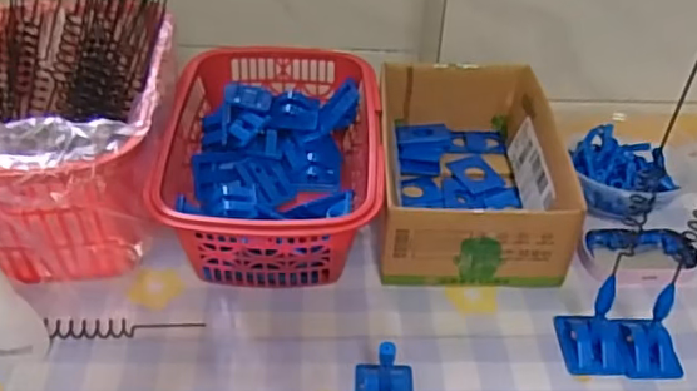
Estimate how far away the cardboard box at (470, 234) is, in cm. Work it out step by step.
Opposite edges: (486, 65), (486, 285)
True span: about 16.4 cm
Apparent span = 285 - 65 = 220 px
Focal length: about 710 px
Depth = focal length * true span / apparent span = 710 * 16.4 / 220 = 52.9 cm
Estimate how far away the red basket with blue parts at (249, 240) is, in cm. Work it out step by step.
Opposite edges: (263, 46), (263, 287)
True span: about 17.7 cm
Apparent span = 287 - 46 = 241 px
Depth = focal length * true span / apparent span = 710 * 17.7 / 241 = 52.1 cm
